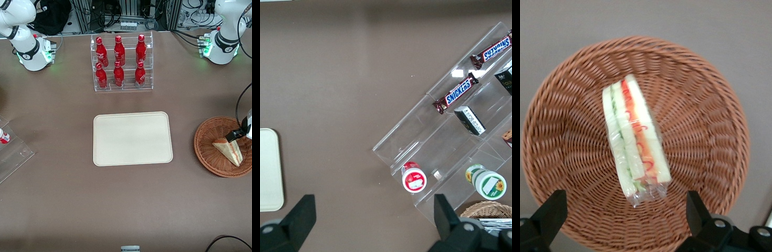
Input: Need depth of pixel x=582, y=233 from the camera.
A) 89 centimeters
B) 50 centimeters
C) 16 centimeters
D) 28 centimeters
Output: D)
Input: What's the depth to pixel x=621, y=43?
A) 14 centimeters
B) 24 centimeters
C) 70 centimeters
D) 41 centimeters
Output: B)
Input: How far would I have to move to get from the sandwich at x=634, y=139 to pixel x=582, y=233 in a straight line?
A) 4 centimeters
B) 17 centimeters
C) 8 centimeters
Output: B)
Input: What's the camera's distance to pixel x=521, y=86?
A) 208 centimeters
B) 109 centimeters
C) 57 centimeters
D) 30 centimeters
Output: D)
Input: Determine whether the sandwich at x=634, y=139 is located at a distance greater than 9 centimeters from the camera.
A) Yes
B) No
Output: A)
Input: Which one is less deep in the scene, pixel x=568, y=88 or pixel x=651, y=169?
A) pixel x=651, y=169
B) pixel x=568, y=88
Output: A)
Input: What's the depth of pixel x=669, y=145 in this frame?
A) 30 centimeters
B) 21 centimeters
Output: A)
